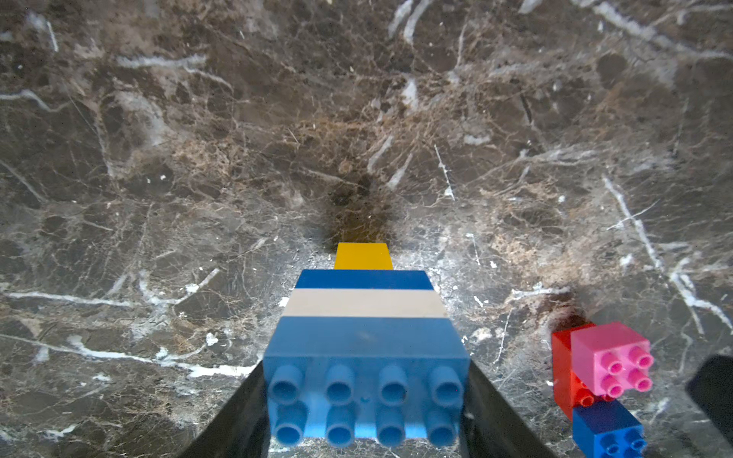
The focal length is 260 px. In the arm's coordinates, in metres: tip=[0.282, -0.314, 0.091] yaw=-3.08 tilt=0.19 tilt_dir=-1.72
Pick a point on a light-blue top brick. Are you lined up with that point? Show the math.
Light-blue top brick: pixel (365, 357)
Going straight down, the gripper lands at: (363, 374)
Gap right in the image ~ 0.000 m
Gap up in the image ~ 0.019 m
Image right, in the arm's axes = (cos(yaw), sin(yaw)) = (cos(-3.08), sin(-3.08)) = (-0.998, -0.062)
Image up, in the arm's axes = (-sin(yaw), cos(yaw)) = (0.062, -0.998)
Move = gap right * image right + gap up * image up = 0.000 * (-0.998, -0.062) + 0.019 * (0.062, -0.998) = (0.001, -0.019) m
Target = tip + move = (0.282, -0.314) + (0.001, -0.019) = (0.283, -0.333) m
Length of the move = sqrt(0.001**2 + (-0.019)**2) = 0.019 m
Lined up (within 0.02 m)? 0.019 < 0.02, so yes
